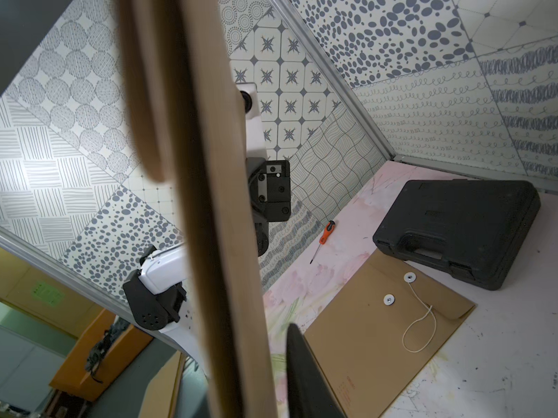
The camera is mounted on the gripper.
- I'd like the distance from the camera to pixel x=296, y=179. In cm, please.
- 82.7 cm.
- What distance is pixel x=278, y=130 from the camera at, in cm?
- 76.0 cm.
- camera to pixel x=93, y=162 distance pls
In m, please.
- 0.642 m.
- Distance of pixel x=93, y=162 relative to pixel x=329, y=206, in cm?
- 77.7 cm.
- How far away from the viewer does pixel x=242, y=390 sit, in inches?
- 2.4 in.
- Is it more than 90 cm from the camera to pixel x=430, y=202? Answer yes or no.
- No.
